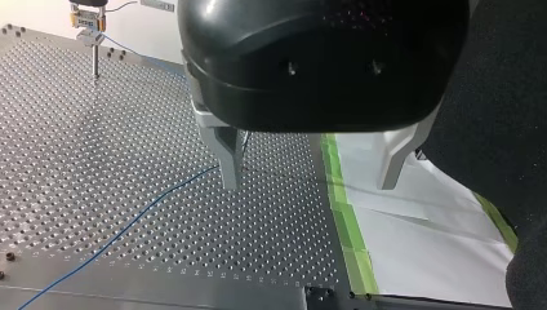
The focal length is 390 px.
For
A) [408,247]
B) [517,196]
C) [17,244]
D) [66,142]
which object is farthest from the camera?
[517,196]

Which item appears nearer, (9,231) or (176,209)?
(9,231)

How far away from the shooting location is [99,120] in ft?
2.604

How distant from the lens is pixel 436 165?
1.075 metres

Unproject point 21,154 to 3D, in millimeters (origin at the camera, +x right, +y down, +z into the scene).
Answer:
(-436, -22, 668)

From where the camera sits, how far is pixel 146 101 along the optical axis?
89.3 centimetres

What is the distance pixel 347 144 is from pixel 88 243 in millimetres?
653

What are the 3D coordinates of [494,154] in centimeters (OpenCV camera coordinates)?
(51.4, -3.1, 93.4)

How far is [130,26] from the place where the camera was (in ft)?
4.661

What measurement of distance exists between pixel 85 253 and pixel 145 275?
0.296 feet

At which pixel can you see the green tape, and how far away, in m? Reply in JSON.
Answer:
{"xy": [345, 220], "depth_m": 0.775}

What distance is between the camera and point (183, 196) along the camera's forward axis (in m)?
0.700

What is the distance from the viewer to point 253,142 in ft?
2.915

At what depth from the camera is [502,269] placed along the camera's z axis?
80.6 cm

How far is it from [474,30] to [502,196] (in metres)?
0.407

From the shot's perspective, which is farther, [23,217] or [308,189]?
[308,189]

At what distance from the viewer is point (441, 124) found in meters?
1.058

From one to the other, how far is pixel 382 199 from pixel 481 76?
387mm
